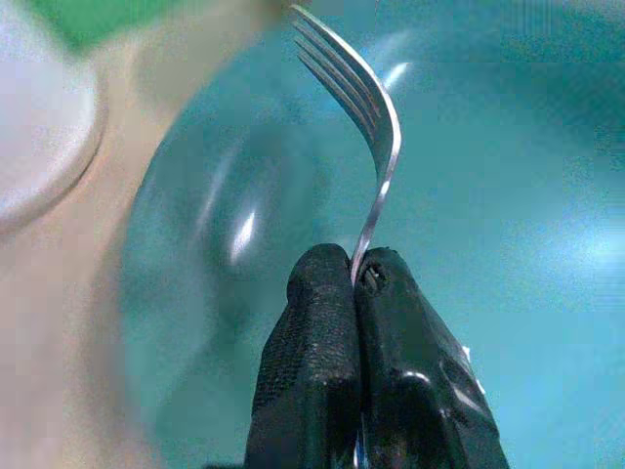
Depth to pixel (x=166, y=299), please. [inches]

5.6 in.

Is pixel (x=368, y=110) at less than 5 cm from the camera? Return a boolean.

False

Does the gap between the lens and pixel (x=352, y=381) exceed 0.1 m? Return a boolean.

False

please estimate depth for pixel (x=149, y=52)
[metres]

0.244 m.

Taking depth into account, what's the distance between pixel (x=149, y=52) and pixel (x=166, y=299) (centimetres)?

17.8 cm.

